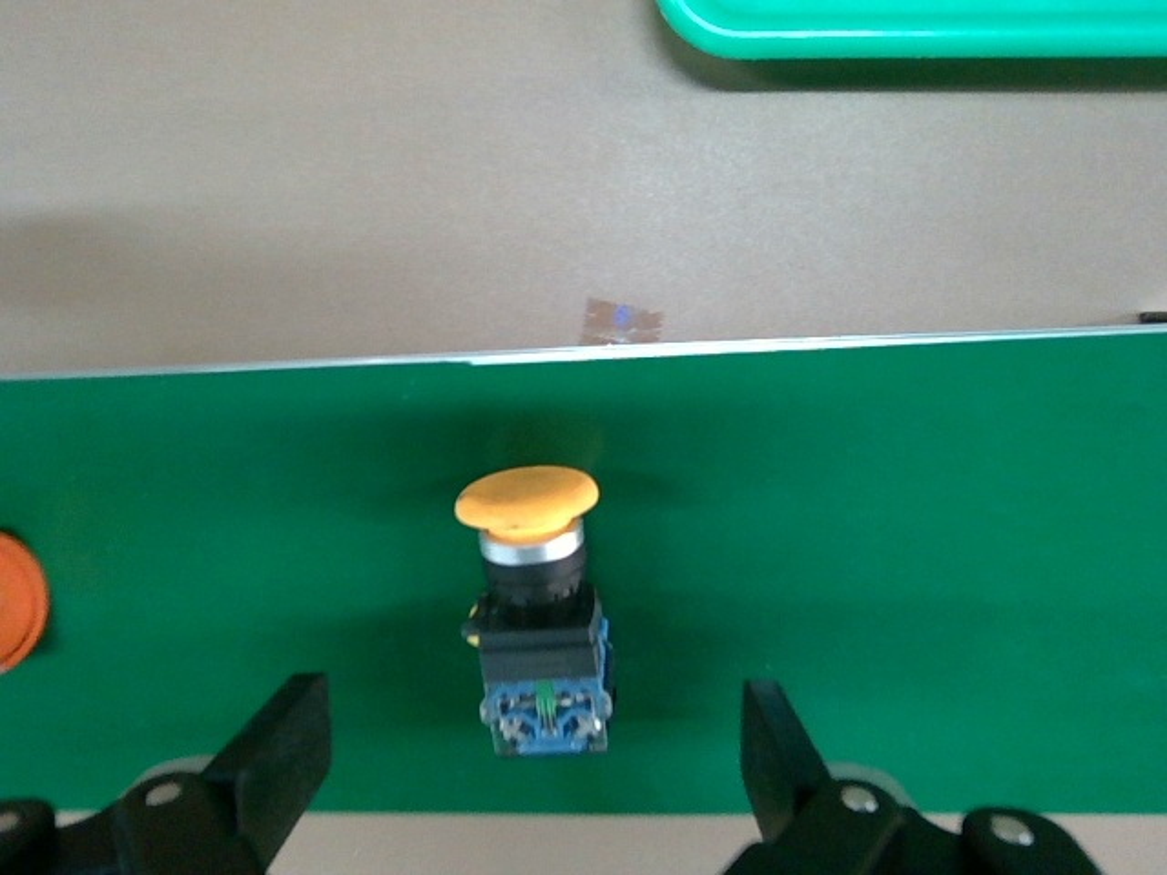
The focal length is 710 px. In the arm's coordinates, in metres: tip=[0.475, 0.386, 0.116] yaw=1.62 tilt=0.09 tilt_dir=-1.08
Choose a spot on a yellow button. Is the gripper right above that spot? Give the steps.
Yellow button: pixel (529, 611)
Going straight down, the gripper lands at: (547, 676)
Offset right in the picture ≈ -0.004 m
Offset up in the picture ≈ 0.014 m
Picture right, in the arm's axes = (cos(yaw), sin(yaw)) = (cos(1.62), sin(1.62)) = (-0.049, 0.999)
Picture up, in the arm's axes = (-sin(yaw), cos(yaw)) = (-0.999, -0.049)
Move = offset right × picture right + offset up × picture up = -0.004 × (-0.049, 0.999) + 0.014 × (-0.999, -0.049) = (-0.014, -0.005) m
Target = tip + move = (0.475, 0.386) + (-0.014, -0.005) = (0.461, 0.381) m
Length of the move = √((-0.014)² + (-0.005)²) = 0.015 m
Lined up (within 0.02 m)? 0.015 < 0.02, so yes
